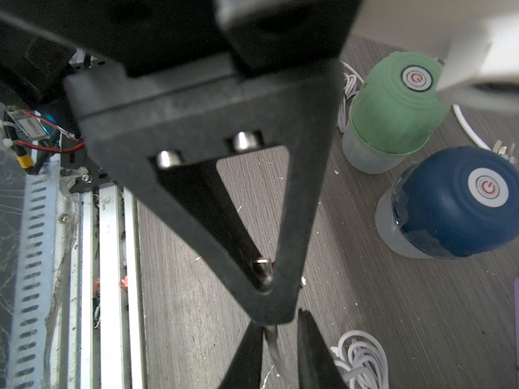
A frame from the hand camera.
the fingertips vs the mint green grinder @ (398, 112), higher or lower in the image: Lower.
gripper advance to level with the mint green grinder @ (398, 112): 14.4 centimetres.
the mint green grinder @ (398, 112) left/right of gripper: Right.
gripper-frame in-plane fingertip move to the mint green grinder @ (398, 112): Right: 9.9 centimetres, up: 6.3 centimetres.
